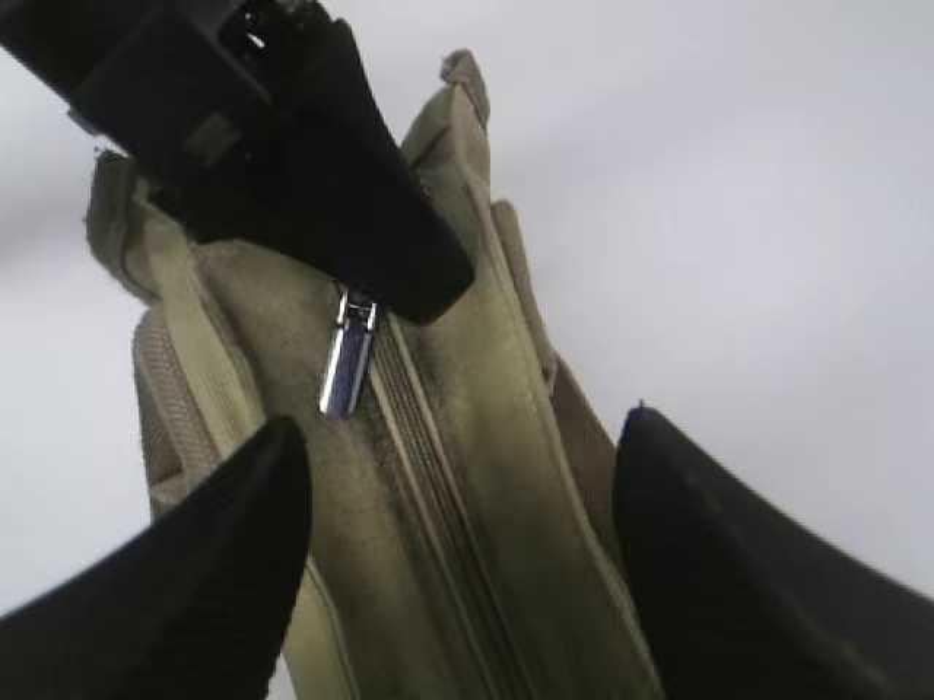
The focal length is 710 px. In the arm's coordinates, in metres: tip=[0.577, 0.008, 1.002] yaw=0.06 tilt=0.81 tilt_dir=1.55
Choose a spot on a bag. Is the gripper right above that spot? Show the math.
Bag: pixel (501, 429)
Going straight down, the gripper lands at: (439, 513)
Error right in the picture ≈ 0.013 m
Error up in the picture ≈ 0.018 m
Picture right, in the arm's axes = (cos(yaw), sin(yaw)) = (cos(0.06), sin(0.06)) = (0.998, 0.060)
Picture up, in the arm's axes = (-sin(yaw), cos(yaw)) = (-0.060, 0.998)
Move = error right · picture right + error up · picture up = 0.013 · (0.998, 0.060) + 0.018 · (-0.060, 0.998) = (0.012, 0.019) m
Goal = tip + move = (0.577, 0.008) + (0.012, 0.019) = (0.589, 0.027) m
Length of the move = √(0.012² + 0.019²) = 0.022 m
Lined up (within 0.02 m)? 0.022 ≥ 0.02, so no
